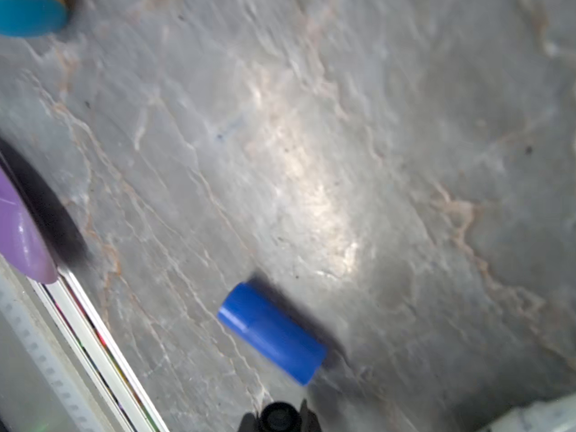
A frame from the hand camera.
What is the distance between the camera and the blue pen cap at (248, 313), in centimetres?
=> 9.5 cm
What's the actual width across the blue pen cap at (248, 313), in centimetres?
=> 1.3 cm
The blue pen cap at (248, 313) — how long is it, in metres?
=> 0.035 m
